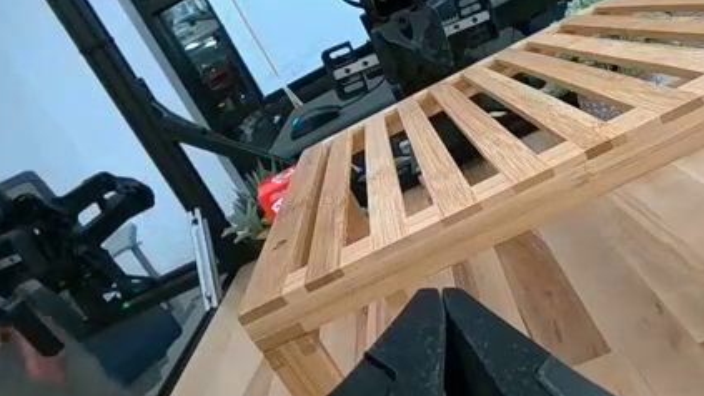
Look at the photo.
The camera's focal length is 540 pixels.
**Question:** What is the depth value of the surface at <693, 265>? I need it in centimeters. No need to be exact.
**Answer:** Around 35 centimeters.

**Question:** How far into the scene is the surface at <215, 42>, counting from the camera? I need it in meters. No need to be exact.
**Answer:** The surface at <215, 42> sits about 2.54 meters away.

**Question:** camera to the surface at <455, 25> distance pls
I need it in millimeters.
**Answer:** The depth is 562 millimeters.

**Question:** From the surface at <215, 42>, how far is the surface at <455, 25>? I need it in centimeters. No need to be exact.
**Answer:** About 217 centimeters apart.

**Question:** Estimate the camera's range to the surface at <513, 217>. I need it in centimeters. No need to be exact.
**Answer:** The camera is 18 centimeters from the surface at <513, 217>.

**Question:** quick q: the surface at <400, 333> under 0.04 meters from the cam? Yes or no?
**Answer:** no

